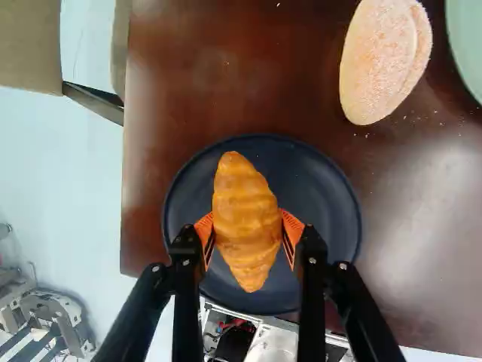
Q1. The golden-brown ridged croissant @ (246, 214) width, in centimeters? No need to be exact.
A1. 6 centimeters

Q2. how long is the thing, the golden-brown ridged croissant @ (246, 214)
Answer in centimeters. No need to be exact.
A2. 13 centimeters

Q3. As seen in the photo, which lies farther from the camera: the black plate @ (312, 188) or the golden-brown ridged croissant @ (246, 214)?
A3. the black plate

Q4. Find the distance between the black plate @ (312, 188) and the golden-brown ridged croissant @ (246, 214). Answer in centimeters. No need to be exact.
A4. 11 centimeters

